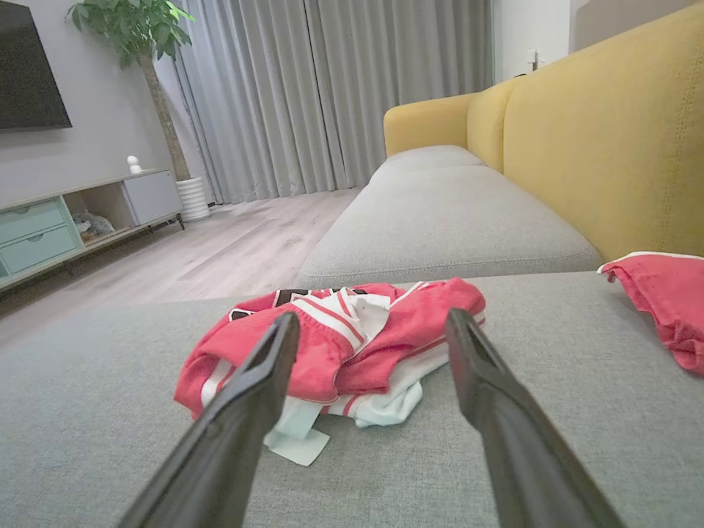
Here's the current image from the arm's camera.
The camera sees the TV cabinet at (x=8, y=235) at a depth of 1.85 metres.
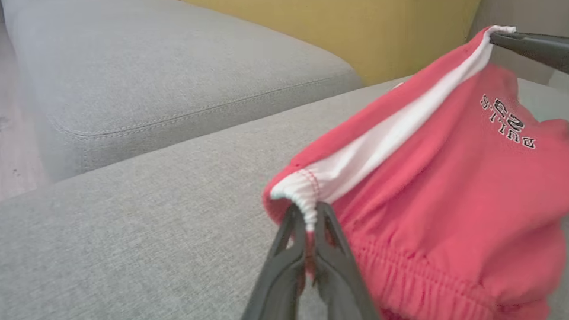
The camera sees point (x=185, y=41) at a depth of 0.58 metres.
